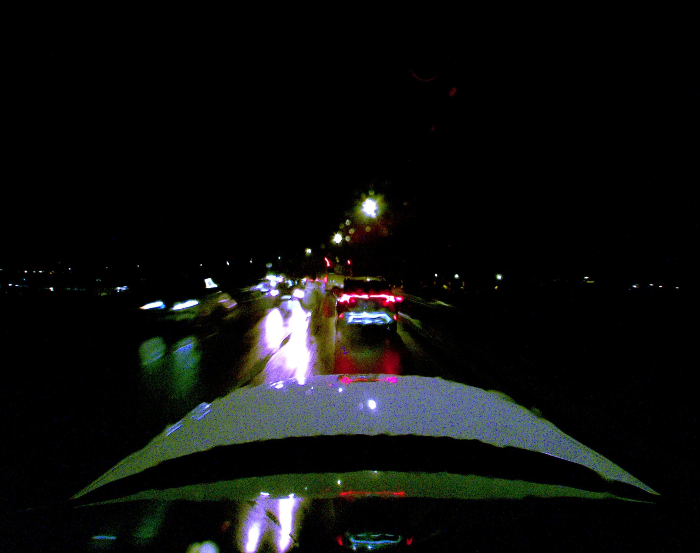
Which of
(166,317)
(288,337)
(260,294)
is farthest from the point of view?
(260,294)

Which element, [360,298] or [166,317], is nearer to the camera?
[360,298]

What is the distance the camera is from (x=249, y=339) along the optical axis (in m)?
6.29

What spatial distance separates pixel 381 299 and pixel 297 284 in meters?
11.8

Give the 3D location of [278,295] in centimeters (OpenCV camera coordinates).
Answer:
(-443, 116, 1519)

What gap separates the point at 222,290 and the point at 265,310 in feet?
7.55

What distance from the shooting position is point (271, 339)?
642 cm

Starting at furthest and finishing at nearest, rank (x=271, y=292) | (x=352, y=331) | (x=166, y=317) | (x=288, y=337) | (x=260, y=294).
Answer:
(x=260, y=294) > (x=271, y=292) > (x=166, y=317) > (x=288, y=337) > (x=352, y=331)

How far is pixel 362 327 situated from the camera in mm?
6299

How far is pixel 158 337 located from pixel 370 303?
6.82 meters

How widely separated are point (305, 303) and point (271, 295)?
2.23 meters

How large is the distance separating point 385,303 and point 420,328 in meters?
1.74

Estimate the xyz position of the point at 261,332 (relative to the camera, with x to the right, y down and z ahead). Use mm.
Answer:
(-2562, 1559, 7206)

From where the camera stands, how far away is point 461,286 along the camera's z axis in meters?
13.0

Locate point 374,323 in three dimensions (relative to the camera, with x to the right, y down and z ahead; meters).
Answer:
(0.49, 1.17, 6.40)

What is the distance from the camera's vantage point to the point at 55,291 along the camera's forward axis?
979cm

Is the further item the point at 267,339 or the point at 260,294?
the point at 260,294

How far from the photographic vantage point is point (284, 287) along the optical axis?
15.4 m

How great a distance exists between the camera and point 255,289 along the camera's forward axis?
24.4m

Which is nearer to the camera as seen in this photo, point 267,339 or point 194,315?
point 267,339

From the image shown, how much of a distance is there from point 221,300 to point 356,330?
6.06 metres

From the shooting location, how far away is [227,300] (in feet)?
33.8

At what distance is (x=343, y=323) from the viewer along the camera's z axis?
6344mm
